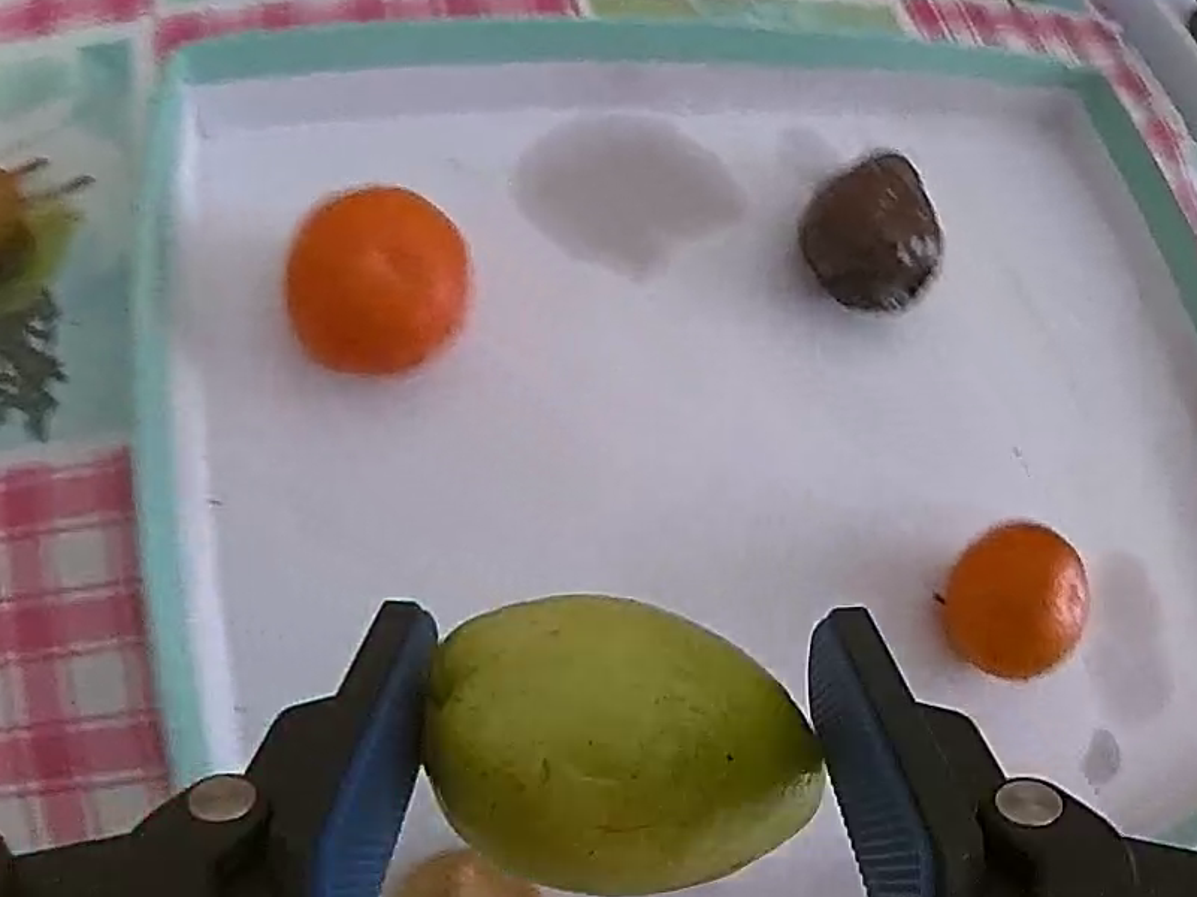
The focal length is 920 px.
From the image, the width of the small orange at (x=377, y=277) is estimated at 3.7cm.
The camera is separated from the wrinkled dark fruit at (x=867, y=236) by 21.1cm.
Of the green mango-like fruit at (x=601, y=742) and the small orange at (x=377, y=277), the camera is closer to the green mango-like fruit.
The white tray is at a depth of 20.9cm.
